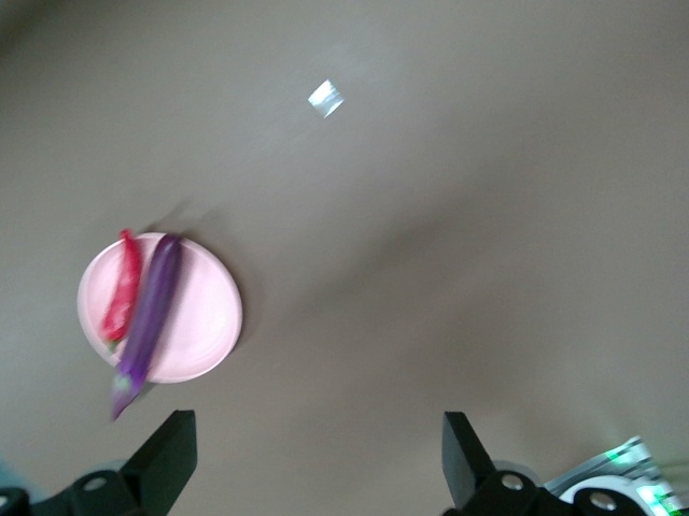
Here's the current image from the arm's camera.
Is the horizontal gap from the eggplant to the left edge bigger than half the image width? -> No
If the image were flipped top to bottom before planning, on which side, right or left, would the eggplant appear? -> Left
